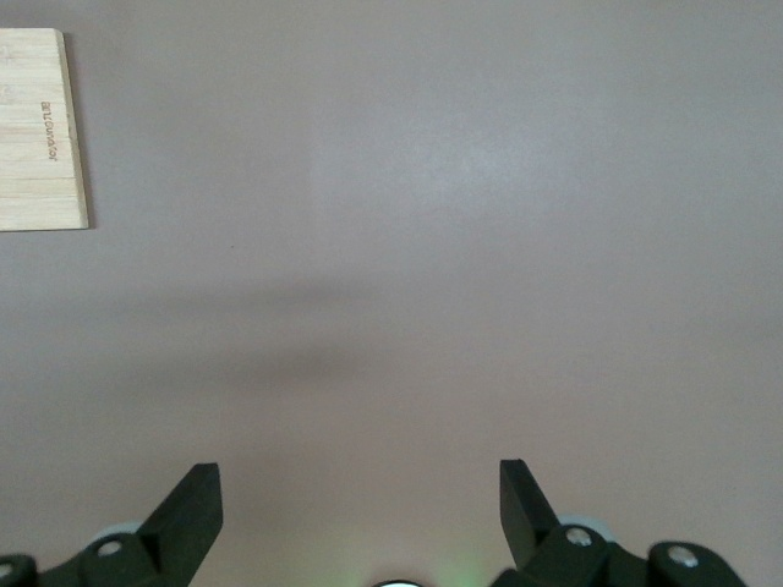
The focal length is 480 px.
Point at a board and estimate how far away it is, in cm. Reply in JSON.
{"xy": [42, 184], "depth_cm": 59.0}
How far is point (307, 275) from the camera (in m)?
0.638
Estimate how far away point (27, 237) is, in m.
0.619
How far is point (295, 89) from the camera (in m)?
0.599
